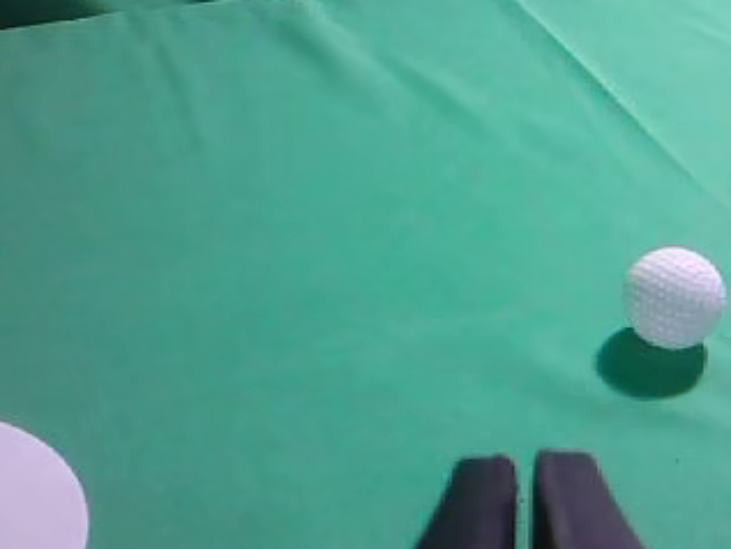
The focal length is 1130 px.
[request] Is the ball at [676, 287] more than 7.2 cm in width?
a) Yes
b) No
[reply] b) No
[request] What's the distance from my viewpoint to the ball at [676, 287]?
a) 43.8 cm
b) 21.4 cm
c) 10.5 cm
d) 89.5 cm
[reply] a) 43.8 cm
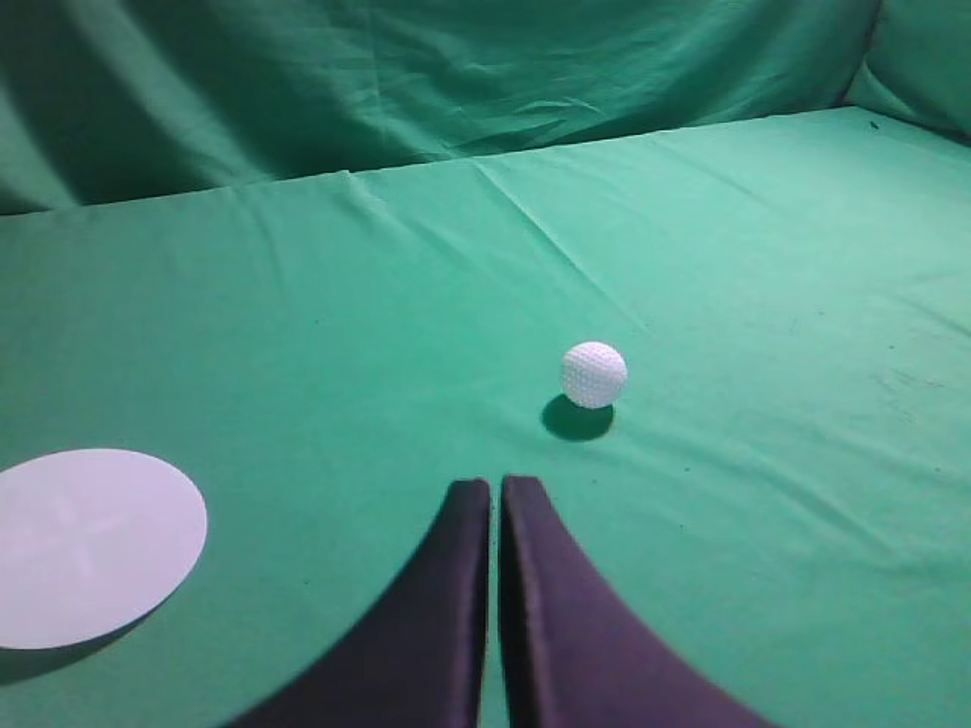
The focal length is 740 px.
[request] What's the distance from my viewpoint to the ball at [595, 367]?
a) 80.5 cm
b) 43.8 cm
c) 23.8 cm
d) 148.0 cm
[reply] b) 43.8 cm
